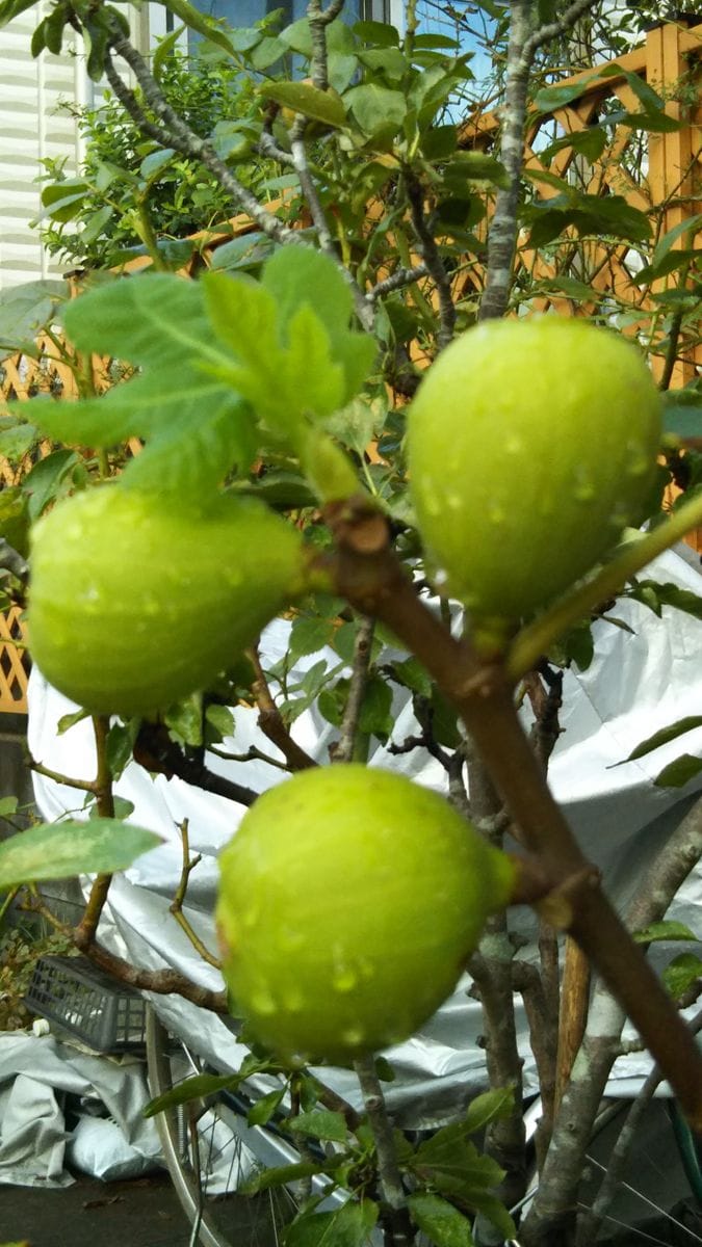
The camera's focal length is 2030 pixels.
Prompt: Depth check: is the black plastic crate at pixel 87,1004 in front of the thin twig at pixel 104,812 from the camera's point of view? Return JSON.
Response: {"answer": false}

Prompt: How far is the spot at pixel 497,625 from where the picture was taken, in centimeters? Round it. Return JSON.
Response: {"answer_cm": 66}

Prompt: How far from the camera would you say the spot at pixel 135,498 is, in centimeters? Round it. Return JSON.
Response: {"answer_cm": 67}

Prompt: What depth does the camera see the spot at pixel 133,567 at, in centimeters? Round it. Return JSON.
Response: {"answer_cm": 66}

